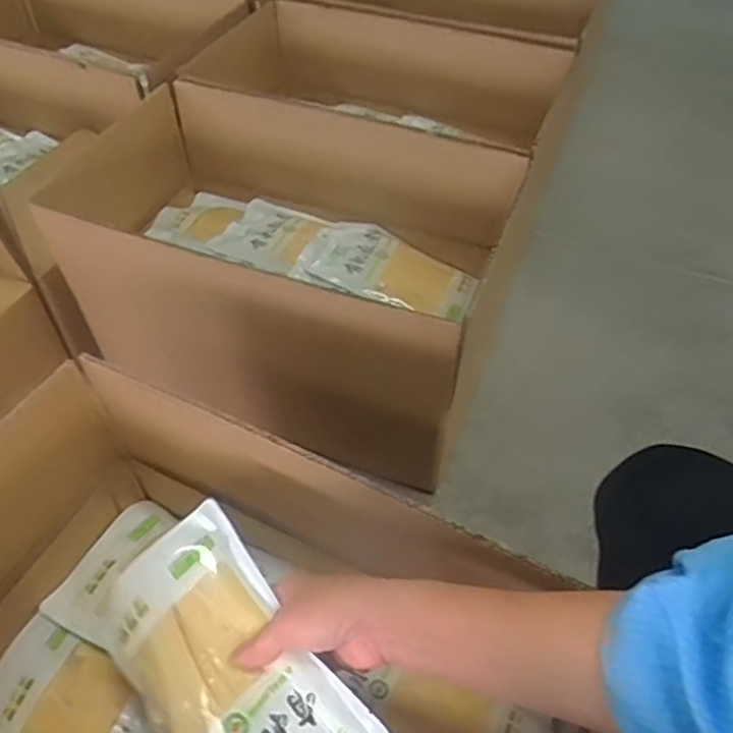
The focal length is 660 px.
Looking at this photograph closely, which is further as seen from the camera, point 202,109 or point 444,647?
point 202,109

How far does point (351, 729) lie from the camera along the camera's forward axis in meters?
0.43

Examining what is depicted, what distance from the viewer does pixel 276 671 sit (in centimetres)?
46.3

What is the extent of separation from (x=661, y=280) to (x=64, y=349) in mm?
1100

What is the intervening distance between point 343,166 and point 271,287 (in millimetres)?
352

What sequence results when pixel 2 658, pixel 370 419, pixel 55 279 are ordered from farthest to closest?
1. pixel 55 279
2. pixel 370 419
3. pixel 2 658

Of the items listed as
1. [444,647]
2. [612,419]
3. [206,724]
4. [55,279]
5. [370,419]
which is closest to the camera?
[444,647]

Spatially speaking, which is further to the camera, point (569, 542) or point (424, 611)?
point (569, 542)

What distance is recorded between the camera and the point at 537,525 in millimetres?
870

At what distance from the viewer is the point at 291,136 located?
996 mm

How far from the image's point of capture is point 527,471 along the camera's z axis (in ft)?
3.10

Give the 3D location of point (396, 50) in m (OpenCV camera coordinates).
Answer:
(0.055, -0.584, 1.225)

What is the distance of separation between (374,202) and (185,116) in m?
0.32

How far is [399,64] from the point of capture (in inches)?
49.40

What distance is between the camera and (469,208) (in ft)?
3.05

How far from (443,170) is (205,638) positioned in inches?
26.19

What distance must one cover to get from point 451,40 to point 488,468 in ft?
2.32

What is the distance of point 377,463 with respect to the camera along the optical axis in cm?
90.8

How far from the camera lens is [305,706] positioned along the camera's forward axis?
448mm

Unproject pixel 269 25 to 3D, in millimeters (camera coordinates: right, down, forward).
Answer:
(-176, -615, 1198)

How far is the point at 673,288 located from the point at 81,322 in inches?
42.87

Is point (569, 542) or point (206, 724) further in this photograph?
point (569, 542)

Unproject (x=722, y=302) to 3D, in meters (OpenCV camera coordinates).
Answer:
(0.694, -0.124, 1.294)
